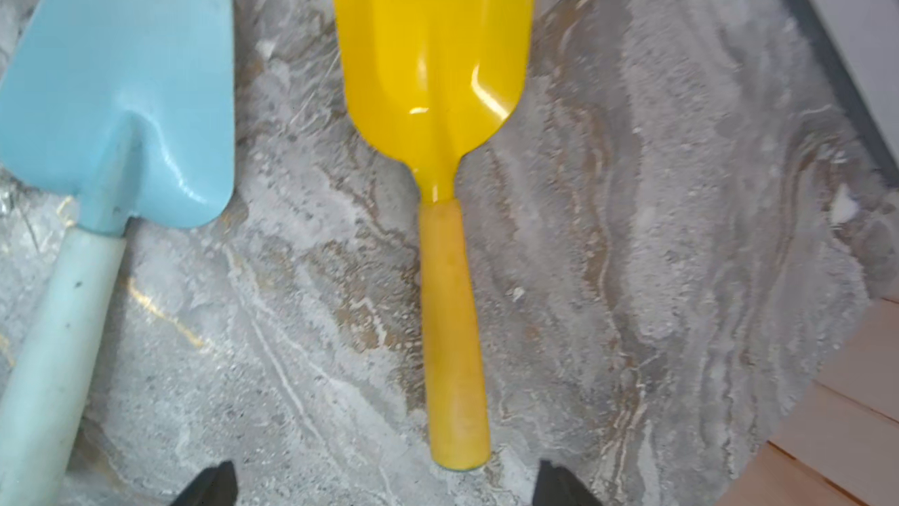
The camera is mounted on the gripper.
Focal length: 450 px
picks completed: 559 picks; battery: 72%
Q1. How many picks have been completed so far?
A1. 559 picks

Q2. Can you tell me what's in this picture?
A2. A light blue hand shovel and a yellow one lie on a grey, marbled surface, with two dark, blurry tips at the bottom edge that are probably the gripper's.

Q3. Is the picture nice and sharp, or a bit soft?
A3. It's a bit soft, though the main shapes and colours are still clear.

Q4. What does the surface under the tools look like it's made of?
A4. It looks like stone or a stone-patterned material, with grey and brown swirls.

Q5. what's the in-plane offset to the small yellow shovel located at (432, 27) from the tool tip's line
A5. 0.014m to the right / 0.076m up

